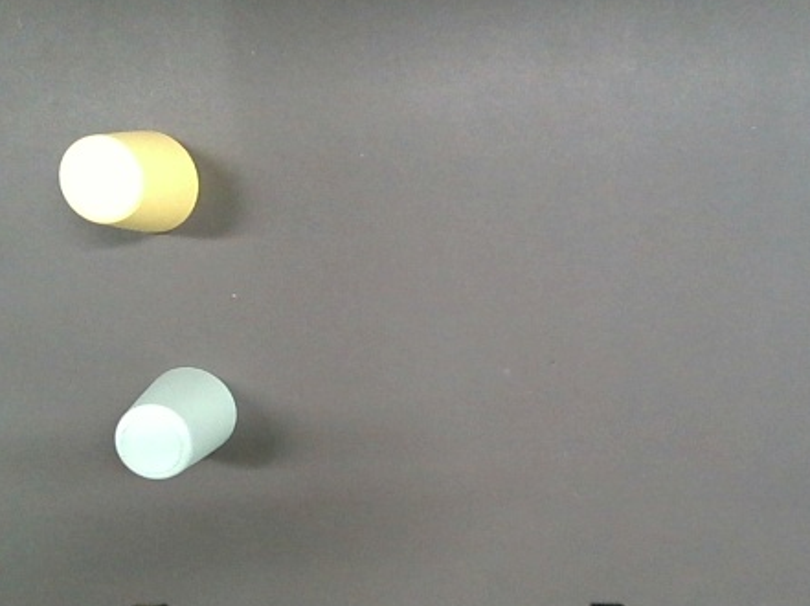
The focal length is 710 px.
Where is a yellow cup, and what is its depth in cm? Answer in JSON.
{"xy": [123, 179], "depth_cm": 46.4}
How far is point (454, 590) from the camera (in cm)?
62.5
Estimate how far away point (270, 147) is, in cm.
53.8
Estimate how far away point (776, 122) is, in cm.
52.9
